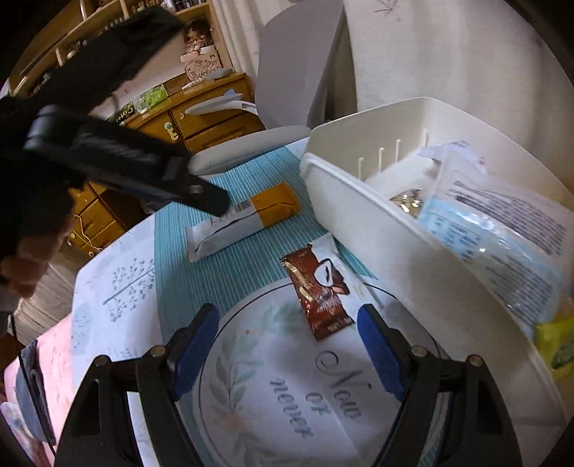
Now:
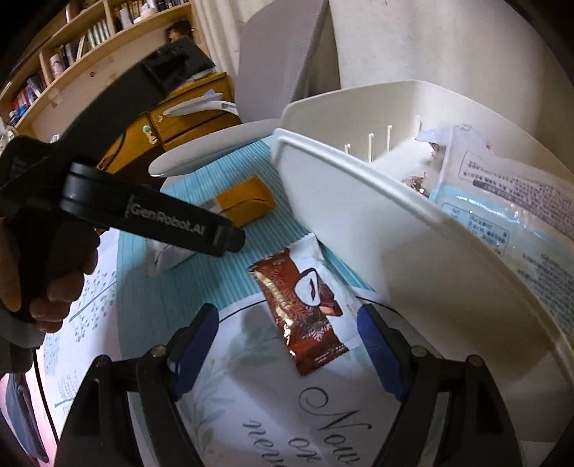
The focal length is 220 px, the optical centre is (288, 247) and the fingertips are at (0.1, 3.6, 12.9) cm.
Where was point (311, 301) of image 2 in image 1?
[326, 283]
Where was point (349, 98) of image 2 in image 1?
[364, 119]
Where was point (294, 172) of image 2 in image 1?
[318, 186]
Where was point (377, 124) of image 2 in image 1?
[387, 139]
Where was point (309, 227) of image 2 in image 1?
[328, 228]
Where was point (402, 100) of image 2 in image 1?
[411, 115]
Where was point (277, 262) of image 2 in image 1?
[302, 254]
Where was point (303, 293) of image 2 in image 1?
[320, 277]
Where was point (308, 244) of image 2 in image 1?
[326, 241]
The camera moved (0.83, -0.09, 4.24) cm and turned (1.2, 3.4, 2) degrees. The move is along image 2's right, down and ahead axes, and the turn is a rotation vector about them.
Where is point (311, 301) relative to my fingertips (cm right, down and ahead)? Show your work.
Match in image 1: (326, 283)
Lens distortion: small
Without the rotation = (326, 283) rotated by (-1.2, -3.4, -2) degrees = (314, 286)
Shift in y = 286 - 301 = -15 px
Pixels from centre = 286 - 247 = 39 px
Depth = (focal length * move down - pixels from centre * move ahead) / shift = (220 * (-0.09) - 39 * 4.24) / (-15) = (-19.8 - 165.36) / (-15) = -185.16 / (-15) = 12.3 cm
Right of the camera = (x - centre x) * depth / focal length = (311 - 288) * 12.3 / 220 = 1.3 cm
Down from the camera = (y - centre y) * depth / focal length = (301 - 247) * 12.3 / 220 = 3.0 cm
Offset = (right, down, depth) - fingertips = (1.3, 3.0, 12.3) - (0.1, 3.6, 12.9) = (1.2, -0.6, -0.6) cm
Between the fingers? yes
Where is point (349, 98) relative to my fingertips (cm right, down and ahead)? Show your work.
Match in image 1: (364, 119)
Lens distortion: too large to triangulate
Estimated depth: about 15.0 cm
Right of the camera: about 5.2 cm
Down from the camera: about -12.7 cm
Offset = (right, down, depth) - fingertips = (5.2, -12.7, 15.0) - (0.1, 3.6, 12.9) = (5.1, -16.3, 2.1) cm
Between the fingers? no
